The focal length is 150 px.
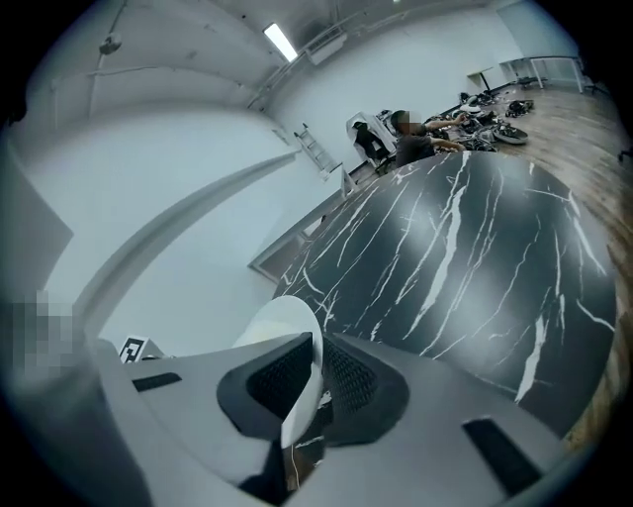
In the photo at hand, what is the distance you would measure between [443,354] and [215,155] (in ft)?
6.759

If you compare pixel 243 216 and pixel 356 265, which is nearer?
pixel 356 265

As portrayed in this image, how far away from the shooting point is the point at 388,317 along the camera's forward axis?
0.198m

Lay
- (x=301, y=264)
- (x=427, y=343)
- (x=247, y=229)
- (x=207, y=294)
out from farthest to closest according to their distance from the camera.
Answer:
1. (x=247, y=229)
2. (x=207, y=294)
3. (x=301, y=264)
4. (x=427, y=343)

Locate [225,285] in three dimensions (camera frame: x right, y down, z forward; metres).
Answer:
(-0.697, 0.216, 1.010)

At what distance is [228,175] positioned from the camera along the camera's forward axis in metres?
1.291

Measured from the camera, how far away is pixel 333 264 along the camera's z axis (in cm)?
38.6

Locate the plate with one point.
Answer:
(306, 403)

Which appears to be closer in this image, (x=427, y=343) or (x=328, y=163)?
(x=427, y=343)

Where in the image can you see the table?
[476, 258]

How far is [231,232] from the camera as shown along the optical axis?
49.16 inches

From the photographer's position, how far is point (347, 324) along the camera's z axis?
0.240m

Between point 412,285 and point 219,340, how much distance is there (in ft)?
3.669

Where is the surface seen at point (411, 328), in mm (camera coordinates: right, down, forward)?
(122, 92, 164)

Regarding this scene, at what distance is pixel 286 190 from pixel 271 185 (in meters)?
0.310

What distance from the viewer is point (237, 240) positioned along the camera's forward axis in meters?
1.266

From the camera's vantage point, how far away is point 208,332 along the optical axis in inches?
30.65

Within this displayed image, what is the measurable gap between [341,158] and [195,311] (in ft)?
14.692

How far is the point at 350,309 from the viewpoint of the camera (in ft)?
0.840
